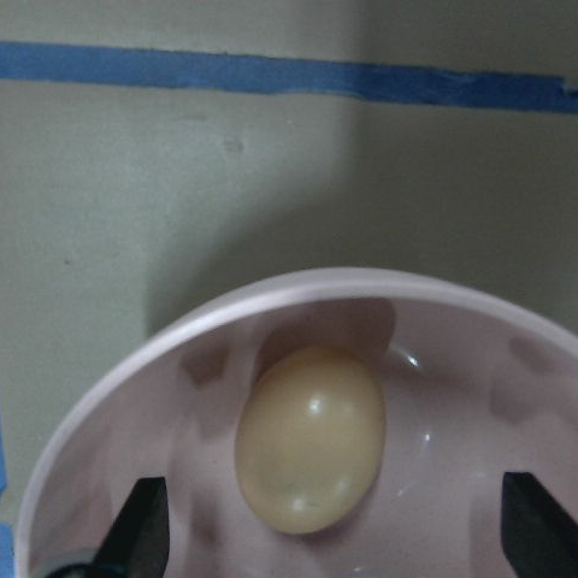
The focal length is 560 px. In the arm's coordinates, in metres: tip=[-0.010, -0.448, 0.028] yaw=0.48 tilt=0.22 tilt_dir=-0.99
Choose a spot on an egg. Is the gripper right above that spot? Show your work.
Egg: pixel (311, 440)
Spot straight below the gripper: (330, 490)
Offset right in the image ≈ -0.006 m
Offset up in the image ≈ 0.015 m
Image right, in the arm's axes = (cos(yaw), sin(yaw)) = (cos(0.48), sin(0.48)) = (0.887, 0.462)
Image up, in the arm's axes = (-sin(yaw), cos(yaw)) = (-0.462, 0.887)
Move = offset right · image right + offset up · image up = -0.006 · (0.887, 0.462) + 0.015 · (-0.462, 0.887) = (-0.012, 0.011) m
Target = tip + move = (-0.010, -0.448) + (-0.012, 0.011) = (-0.022, -0.437) m
Distance to move = √((-0.012)² + 0.011²) = 0.016 m
Lined up (within 0.02 m)? 0.016 < 0.02, so yes
